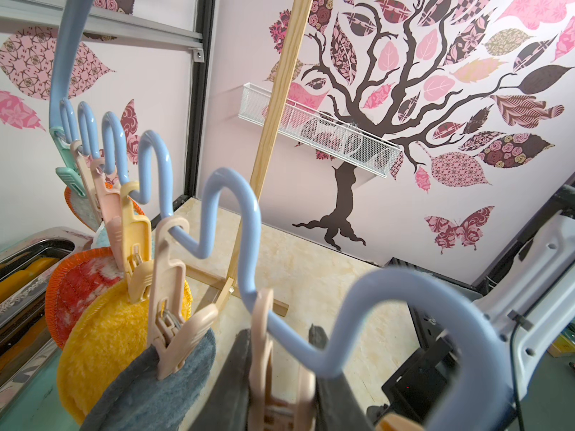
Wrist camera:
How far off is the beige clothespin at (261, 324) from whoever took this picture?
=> 73 mm
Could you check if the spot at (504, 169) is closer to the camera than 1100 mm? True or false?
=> true
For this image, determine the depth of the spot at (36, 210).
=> 355 mm
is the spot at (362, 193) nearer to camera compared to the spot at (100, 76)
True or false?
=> false
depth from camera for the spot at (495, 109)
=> 607 mm
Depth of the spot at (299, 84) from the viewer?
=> 646 mm
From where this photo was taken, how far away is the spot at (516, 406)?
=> 211 mm
